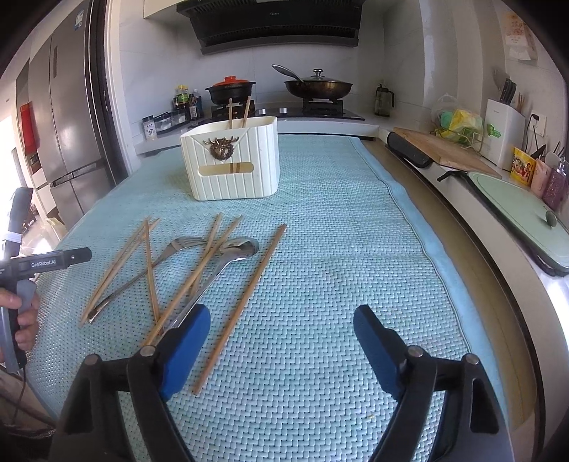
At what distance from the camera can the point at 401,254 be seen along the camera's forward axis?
0.819 feet

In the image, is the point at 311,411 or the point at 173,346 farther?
the point at 311,411

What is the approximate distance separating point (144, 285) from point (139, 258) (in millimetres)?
63

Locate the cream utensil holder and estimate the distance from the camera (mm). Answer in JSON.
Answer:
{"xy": [231, 160], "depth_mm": 324}

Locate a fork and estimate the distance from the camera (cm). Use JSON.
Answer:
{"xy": [178, 247], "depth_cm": 27.7}

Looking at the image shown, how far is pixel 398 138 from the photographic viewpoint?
1.672ft

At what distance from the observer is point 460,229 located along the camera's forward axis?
0.932 feet

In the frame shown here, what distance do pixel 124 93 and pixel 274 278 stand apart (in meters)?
1.02

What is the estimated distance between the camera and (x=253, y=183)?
35.1cm

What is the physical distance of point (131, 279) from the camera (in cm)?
23.8

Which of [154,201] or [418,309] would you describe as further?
[154,201]

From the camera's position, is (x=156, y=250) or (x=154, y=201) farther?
(x=154, y=201)

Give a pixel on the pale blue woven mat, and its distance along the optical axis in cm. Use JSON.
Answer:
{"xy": [356, 270], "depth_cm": 23.2}

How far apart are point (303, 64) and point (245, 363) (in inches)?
54.47

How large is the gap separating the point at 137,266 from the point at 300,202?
26.7 centimetres

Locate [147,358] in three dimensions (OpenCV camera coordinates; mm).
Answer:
(-48, 41, 60)

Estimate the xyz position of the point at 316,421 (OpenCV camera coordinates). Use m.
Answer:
(0.026, 0.129, 0.121)

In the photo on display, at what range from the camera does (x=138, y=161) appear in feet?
2.60

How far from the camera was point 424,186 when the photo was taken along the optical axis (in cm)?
40.6

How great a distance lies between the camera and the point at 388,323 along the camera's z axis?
7.08 inches

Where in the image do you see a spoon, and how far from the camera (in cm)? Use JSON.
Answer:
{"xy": [235, 249], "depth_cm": 26.1}
